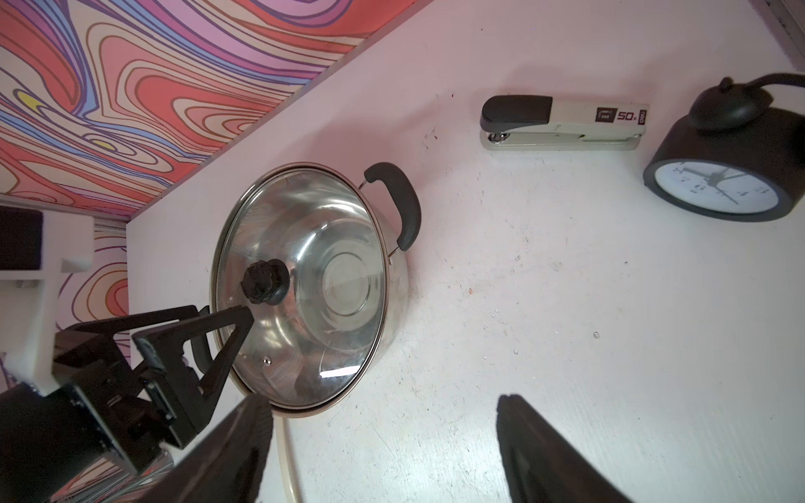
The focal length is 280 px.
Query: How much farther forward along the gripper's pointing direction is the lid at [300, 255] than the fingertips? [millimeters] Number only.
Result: 334
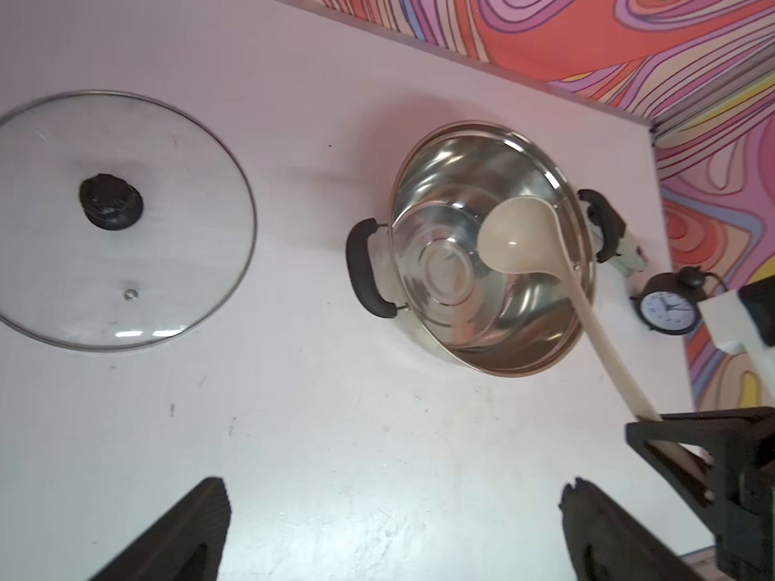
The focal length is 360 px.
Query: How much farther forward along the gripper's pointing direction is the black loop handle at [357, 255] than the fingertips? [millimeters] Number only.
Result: 234
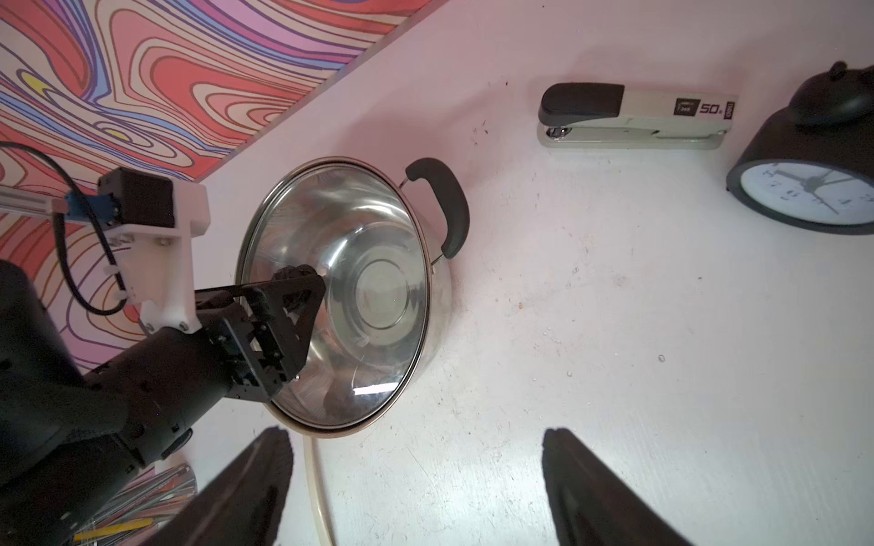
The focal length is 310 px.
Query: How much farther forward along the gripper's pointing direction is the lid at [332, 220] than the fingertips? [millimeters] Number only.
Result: 326
